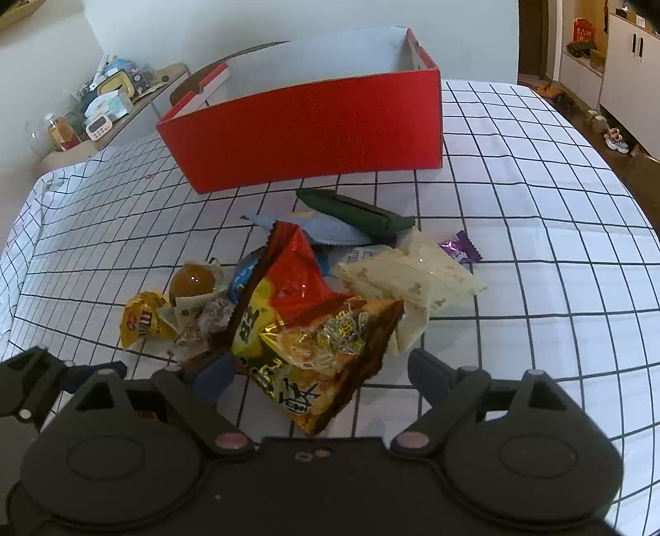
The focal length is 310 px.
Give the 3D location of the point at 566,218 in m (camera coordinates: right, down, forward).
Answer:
(0.223, -0.057, 0.212)

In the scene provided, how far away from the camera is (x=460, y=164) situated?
0.908 ft

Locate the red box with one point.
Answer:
[309, 124]

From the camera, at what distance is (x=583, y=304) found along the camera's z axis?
0.169 meters

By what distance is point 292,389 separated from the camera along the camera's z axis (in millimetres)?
134

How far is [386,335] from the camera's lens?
0.437ft

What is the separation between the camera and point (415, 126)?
0.238m

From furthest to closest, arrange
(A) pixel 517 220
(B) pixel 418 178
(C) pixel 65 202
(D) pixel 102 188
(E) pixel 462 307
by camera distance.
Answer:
(C) pixel 65 202 > (D) pixel 102 188 > (B) pixel 418 178 > (A) pixel 517 220 > (E) pixel 462 307

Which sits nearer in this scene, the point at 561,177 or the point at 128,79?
the point at 561,177

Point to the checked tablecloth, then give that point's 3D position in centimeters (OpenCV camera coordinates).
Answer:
[536,198], at (20.1, -7.8, 23.2)

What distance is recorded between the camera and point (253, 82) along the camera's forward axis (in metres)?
0.395

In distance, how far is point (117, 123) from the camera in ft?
2.213

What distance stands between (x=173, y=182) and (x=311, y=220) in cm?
29.4

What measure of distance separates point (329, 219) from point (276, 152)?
0.120m

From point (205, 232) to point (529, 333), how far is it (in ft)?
0.998

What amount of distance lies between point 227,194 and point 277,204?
7.5 centimetres

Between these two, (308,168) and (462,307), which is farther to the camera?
(308,168)

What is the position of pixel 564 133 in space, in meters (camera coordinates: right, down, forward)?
(0.321, -0.197, 0.279)

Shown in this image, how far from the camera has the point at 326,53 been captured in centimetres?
35.0
